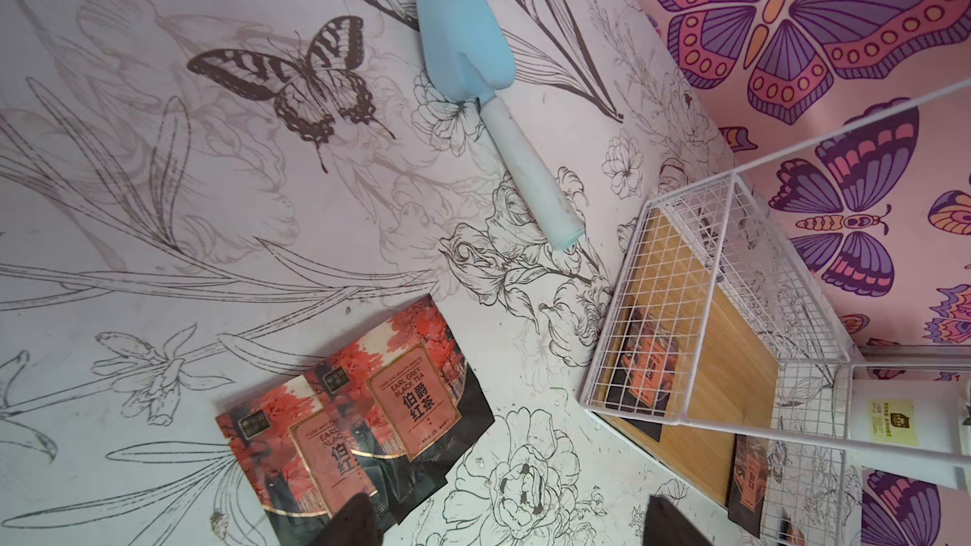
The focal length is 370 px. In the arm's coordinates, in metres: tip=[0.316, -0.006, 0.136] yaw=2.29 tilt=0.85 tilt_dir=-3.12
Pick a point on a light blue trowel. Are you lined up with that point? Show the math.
Light blue trowel: pixel (469, 58)
Where the gripper would land if it went straight down: (379, 441)
Offset right in the picture ~ 0.048 m
Offset up in the picture ~ 0.224 m
Picture right, in the arm's axes = (cos(yaw), sin(yaw)) = (cos(2.29), sin(2.29)) = (-0.659, 0.752)
Picture up, in the arm's axes = (-sin(yaw), cos(yaw)) = (-0.752, -0.659)
Move = offset right * picture right + offset up * picture up = 0.048 * (-0.659, 0.752) + 0.224 * (-0.752, -0.659) = (-0.200, -0.112) m
Target = tip + move = (0.316, -0.006) + (-0.200, -0.112) = (0.116, -0.118) m
Distance to move = sqrt((-0.200)**2 + (-0.112)**2) = 0.229 m
Lined up (within 0.02 m)? 0.229 >= 0.02, so no
